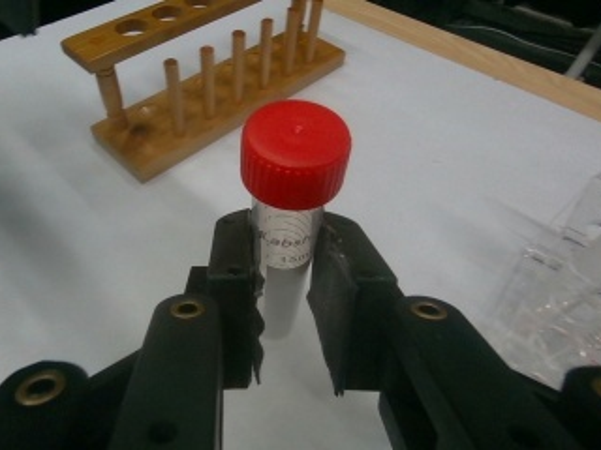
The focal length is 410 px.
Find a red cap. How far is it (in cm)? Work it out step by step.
Pixel: (295, 135)
Edge pixels: (295, 102), (295, 209)
Apparent size = 209 − 102 = 107 px
Physical size ≈ 1.7 cm
Depth = focal length × physical size ÷ apparent size = 410 × 1.7 ÷ 107 = 6.5 cm
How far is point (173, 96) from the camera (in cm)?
28.3
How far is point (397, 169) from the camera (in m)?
0.311
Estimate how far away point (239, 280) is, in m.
0.074
